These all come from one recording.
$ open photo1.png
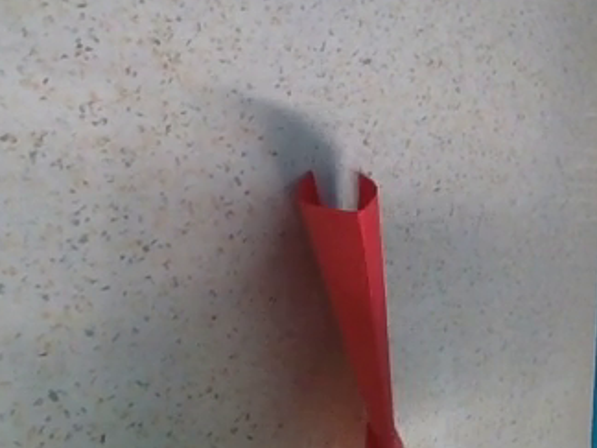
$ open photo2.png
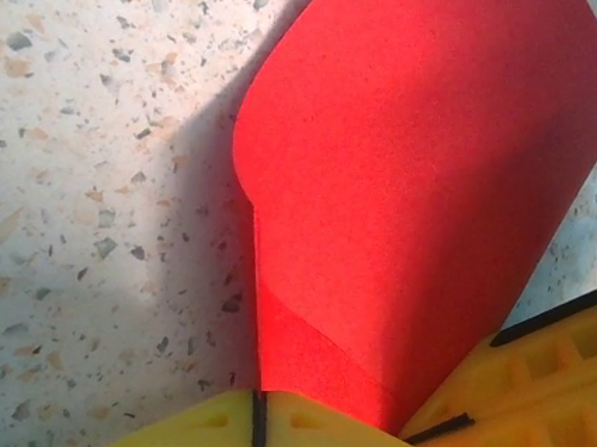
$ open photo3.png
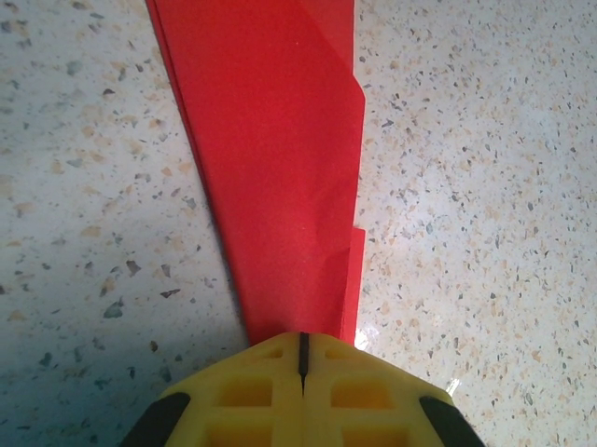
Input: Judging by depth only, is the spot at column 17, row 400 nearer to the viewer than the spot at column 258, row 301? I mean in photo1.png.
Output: Yes.
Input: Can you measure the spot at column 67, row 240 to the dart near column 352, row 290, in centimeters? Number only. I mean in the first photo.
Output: 13.9
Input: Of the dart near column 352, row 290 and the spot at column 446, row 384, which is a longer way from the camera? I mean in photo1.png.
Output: spot at column 446, row 384
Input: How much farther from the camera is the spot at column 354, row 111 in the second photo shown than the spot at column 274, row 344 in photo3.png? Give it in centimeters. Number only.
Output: 3.0
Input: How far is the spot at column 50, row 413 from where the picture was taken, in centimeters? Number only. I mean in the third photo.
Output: 7.1
